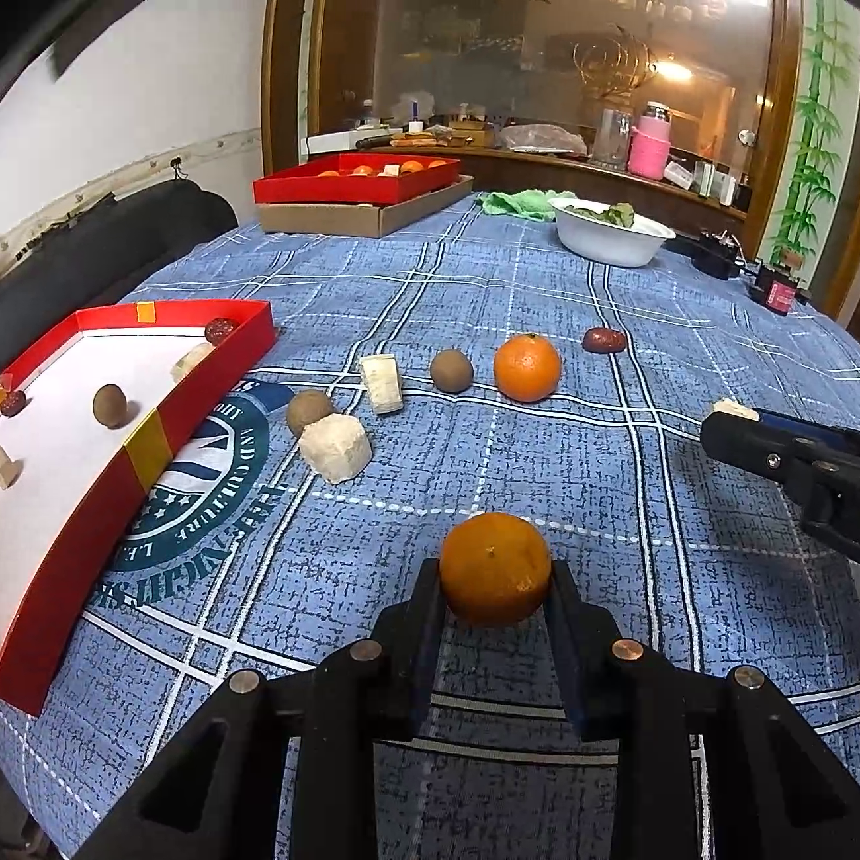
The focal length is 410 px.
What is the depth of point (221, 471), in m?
0.158
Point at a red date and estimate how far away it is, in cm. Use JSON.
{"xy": [604, 339], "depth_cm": 24.6}
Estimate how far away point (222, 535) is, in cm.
13.6
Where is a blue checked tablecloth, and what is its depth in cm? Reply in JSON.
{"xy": [716, 477], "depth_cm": 18.1}
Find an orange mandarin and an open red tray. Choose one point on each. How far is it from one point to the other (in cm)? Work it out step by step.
Orange mandarin: pixel (495, 567), depth ~ 10.3 cm
Open red tray: pixel (153, 457), depth ~ 14.0 cm
Offset in the image plane ~ 15.8 cm
Depth offset = 14.0 - 10.3 = 3.7 cm
Straight-line distance = sqrt(offset in the image plane**2 + depth offset**2) = sqrt(15.8**2 + 3.7**2) = 16.2 cm
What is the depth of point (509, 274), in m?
0.333
